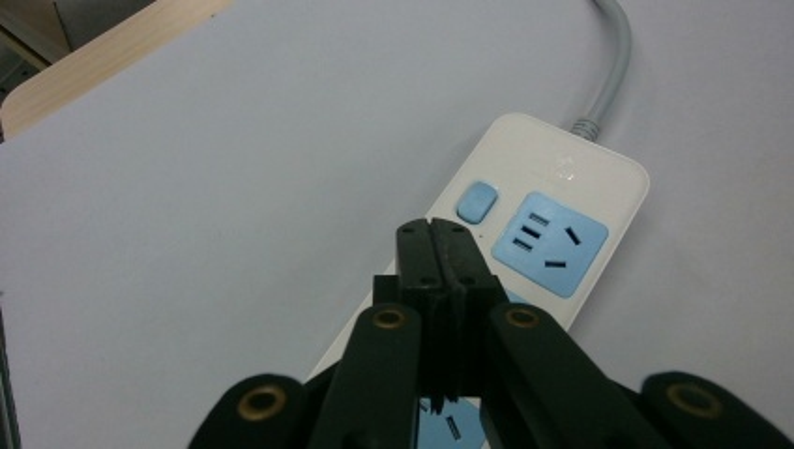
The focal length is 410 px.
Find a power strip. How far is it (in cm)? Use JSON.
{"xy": [544, 193], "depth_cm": 17.0}
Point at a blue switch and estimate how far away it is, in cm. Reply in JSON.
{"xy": [480, 195], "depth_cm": 17.3}
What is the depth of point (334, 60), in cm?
26.6
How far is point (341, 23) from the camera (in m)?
0.28
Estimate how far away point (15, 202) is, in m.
0.27
